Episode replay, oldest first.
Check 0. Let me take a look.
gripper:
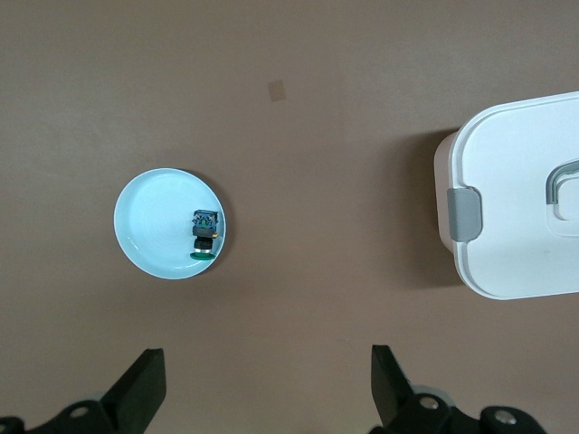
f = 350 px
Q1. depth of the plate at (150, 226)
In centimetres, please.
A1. 59.1 cm

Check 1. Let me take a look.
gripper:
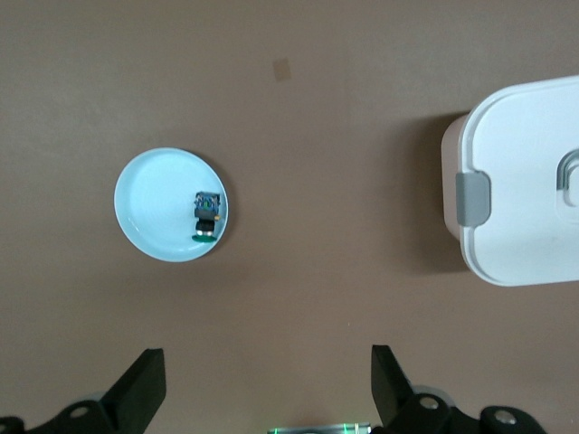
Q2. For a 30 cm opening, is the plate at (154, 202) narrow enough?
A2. Yes

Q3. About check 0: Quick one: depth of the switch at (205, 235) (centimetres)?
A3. 55.4 cm

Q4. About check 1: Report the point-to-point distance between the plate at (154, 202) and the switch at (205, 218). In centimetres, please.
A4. 10.3 cm

